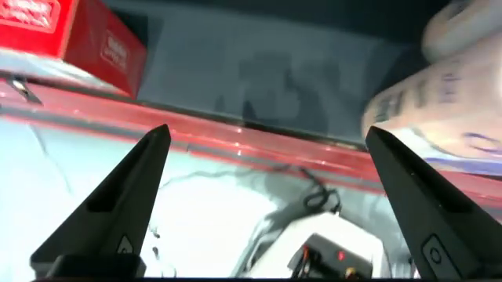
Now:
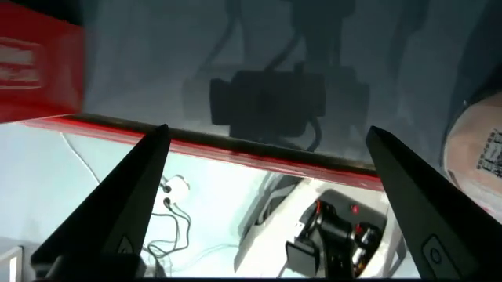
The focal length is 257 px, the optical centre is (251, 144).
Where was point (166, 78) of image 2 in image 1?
[192, 80]
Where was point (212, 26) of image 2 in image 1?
[222, 53]
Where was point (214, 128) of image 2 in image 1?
[219, 111]
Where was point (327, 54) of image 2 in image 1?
[287, 69]
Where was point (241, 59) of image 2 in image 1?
[238, 71]
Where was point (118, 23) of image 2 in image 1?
[167, 50]
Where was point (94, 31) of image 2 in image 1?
[151, 53]
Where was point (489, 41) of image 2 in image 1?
[377, 66]
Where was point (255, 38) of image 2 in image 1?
[246, 60]
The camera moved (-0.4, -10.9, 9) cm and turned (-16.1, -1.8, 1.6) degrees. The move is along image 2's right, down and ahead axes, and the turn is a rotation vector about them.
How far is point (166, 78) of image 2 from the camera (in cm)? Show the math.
In image 1: (192, 80)
Lens distortion: small
Without the rotation = (192, 80) rotated by (16.1, 1.8, -1.6) degrees = (191, -2)
Parallax in y = -2 - 78 = -80 px
Pixels from centre = -2 - 144 = -146 px
Depth = (focal length * move down - pixels from centre * move ahead) / parallax = (257 * (-10.9) - (-146) * 9) / (-80) = (-2801.3 - (-1314)) / (-80) = -1487.3 / (-80) = 18.6 cm
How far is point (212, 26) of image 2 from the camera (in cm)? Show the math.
In image 1: (222, 53)
Lens distortion: small
Without the rotation = (222, 53) rotated by (16.1, 1.8, -1.6) degrees = (222, -38)
Parallax in y = -38 - 26 = -64 px
Pixels from centre = -38 - 144 = -182 px
Depth = (focal length * move down - pixels from centre * move ahead) / parallax = (257 * (-10.9) - (-182) * 9) / (-64) = (-2801.3 - (-1638)) / (-64) = -1163.3 / (-64) = 18.2 cm
